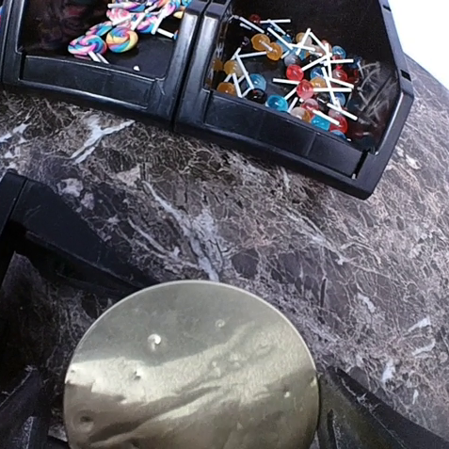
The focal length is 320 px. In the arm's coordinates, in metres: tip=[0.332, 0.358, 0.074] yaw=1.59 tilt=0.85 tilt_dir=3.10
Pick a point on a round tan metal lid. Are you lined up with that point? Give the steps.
Round tan metal lid: at (194, 366)
Going straight down, the gripper lands at: (181, 390)
Error right in the picture ≈ 0.003 m
Error up in the picture ≈ 0.008 m
Picture right, in the arm's axes = (cos(yaw), sin(yaw)) = (cos(1.59), sin(1.59)) = (-0.019, 1.000)
Picture up, in the arm's axes = (-sin(yaw), cos(yaw)) = (-1.000, -0.019)
Move = error right × picture right + error up × picture up = 0.003 × (-0.019, 1.000) + 0.008 × (-1.000, -0.019) = (-0.008, 0.003) m
Target = tip + move = (0.332, 0.358) + (-0.008, 0.003) = (0.324, 0.361) m
Distance to move = √((-0.008)² + 0.003²) = 0.009 m
Lined up (within 0.02 m)? 0.009 < 0.02, so yes
